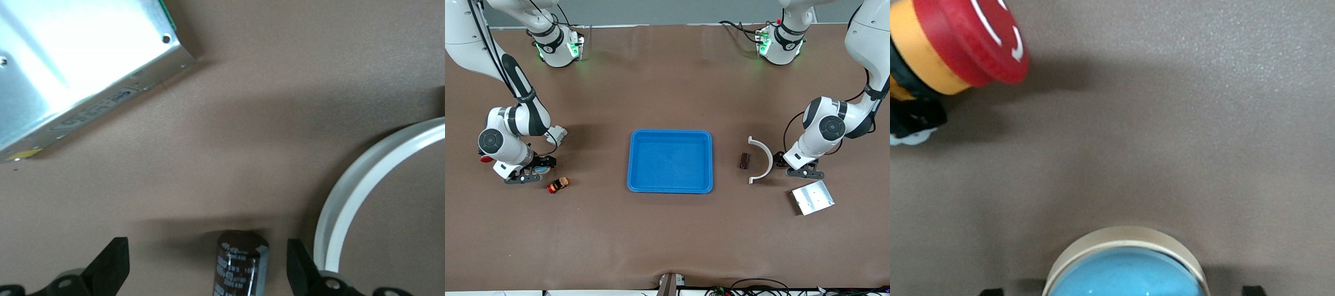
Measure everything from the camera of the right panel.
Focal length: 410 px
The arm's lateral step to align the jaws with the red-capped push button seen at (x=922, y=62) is 5.0 centimeters to the left.
